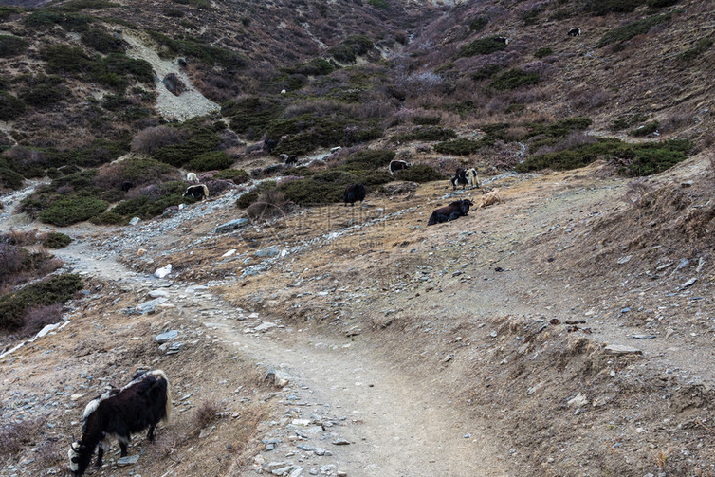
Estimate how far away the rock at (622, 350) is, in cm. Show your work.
Edge pixels: (604, 348), (641, 351)
True span ≈ 39.2 cm
Apparent span = √((641 - 604)² + (351 - 348)²) = 37 px
Focal length ≈ 440 px
Depth = focal length · true span / apparent span = 440 · 39.2 / 37 = 466.2 cm
